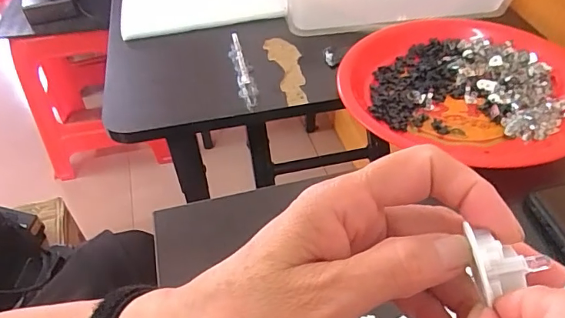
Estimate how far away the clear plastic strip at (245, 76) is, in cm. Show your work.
Edges: (231, 36), (254, 107)
True span ~ 8.2 cm
Span in the image = sqrt((254 - 231)**2 + (107 - 36)**2) = 75 px
Focal length ~ 460 px
Distance = focal length * true span / span in the image = 460 * 8.2 / 75 = 50.3 cm
